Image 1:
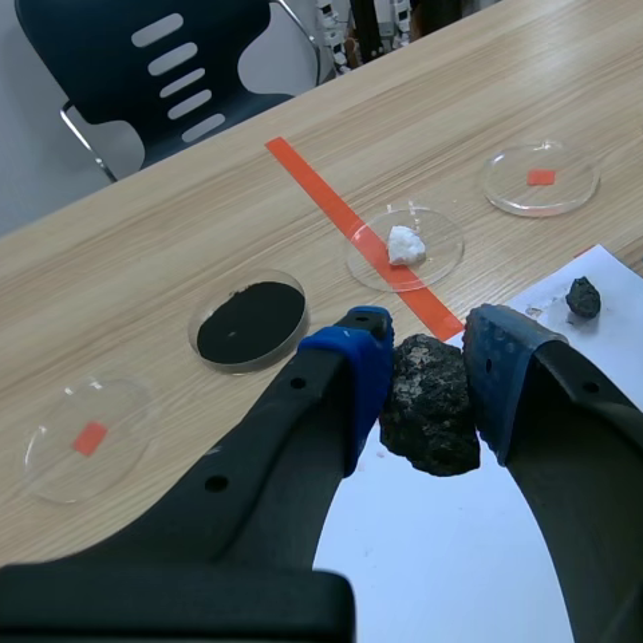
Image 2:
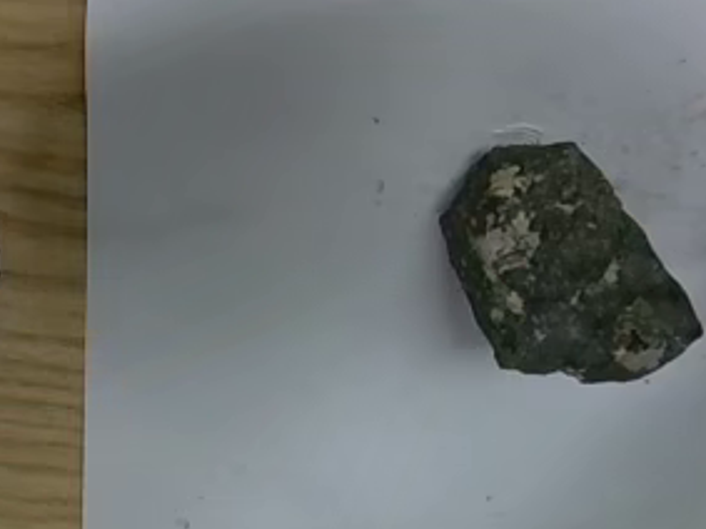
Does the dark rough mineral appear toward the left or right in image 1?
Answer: right
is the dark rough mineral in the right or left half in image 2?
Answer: right
